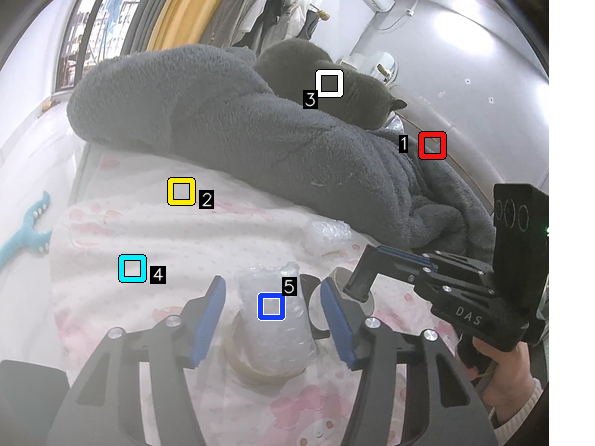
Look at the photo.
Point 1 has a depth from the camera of 1.262 m.
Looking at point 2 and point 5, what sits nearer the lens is point 5.
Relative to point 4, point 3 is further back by 0.187 m.
